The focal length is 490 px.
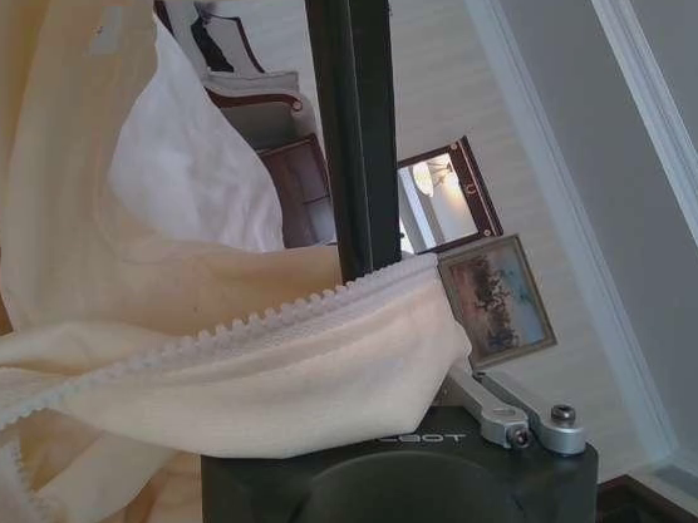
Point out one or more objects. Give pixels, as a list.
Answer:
- cream cloth (214,361)

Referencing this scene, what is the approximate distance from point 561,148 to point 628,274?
97.7 centimetres

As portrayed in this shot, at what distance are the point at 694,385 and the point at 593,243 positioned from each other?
3.520 ft

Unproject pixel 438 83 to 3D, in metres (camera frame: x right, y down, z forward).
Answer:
(0.662, -1.317, 3.577)

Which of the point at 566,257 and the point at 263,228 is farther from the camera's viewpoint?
the point at 566,257

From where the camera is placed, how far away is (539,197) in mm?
3485

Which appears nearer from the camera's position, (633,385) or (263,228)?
(263,228)

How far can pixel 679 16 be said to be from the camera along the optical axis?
2.226 meters

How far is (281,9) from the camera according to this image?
3.648 meters

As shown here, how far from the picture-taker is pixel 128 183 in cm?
38.5

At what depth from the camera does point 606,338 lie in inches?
133.11

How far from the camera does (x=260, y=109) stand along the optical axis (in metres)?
2.849

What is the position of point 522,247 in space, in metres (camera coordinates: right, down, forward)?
(1.226, -0.098, 3.440)

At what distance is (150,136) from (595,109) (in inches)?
119.96

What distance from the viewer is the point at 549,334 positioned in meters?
3.376

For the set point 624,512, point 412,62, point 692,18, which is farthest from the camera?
point 412,62

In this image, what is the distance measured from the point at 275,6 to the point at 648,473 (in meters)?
4.173

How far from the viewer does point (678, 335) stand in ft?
9.412
